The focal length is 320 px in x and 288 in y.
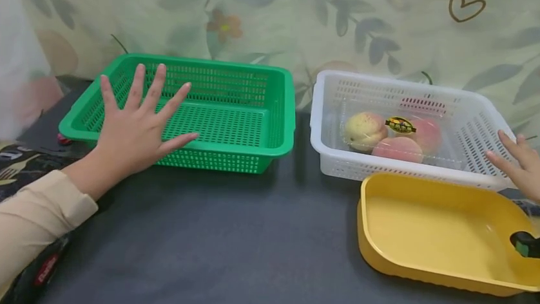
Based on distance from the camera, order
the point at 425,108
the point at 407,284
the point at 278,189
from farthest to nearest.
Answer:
1. the point at 425,108
2. the point at 278,189
3. the point at 407,284

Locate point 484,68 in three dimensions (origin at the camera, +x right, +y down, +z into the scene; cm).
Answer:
(41.7, -18.0, 61.1)

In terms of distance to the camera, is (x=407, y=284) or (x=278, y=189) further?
(x=278, y=189)

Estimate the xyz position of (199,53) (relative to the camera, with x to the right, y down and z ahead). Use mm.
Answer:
(-145, -223, 634)

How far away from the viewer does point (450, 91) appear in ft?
2.14

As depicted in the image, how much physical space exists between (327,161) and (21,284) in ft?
1.44

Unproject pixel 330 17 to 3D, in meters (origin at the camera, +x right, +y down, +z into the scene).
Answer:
(0.111, -0.273, 0.565)

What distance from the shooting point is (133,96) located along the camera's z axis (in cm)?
40.3

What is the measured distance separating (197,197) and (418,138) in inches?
15.76

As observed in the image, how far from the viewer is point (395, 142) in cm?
55.4

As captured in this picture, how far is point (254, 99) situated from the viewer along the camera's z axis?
68.5 cm

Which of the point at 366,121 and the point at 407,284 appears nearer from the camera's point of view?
the point at 407,284

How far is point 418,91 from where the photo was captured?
65.9cm

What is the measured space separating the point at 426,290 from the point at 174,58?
1.982 ft

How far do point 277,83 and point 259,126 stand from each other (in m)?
0.10

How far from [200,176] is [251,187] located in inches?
3.62

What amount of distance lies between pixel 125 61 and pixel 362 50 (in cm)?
46.2

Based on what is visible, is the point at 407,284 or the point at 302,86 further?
the point at 302,86

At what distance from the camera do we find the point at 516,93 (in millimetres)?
629

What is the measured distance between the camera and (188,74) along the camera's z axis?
2.153ft

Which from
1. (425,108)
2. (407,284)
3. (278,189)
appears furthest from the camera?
(425,108)

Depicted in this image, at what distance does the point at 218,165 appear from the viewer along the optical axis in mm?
502

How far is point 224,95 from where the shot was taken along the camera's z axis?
2.235 feet
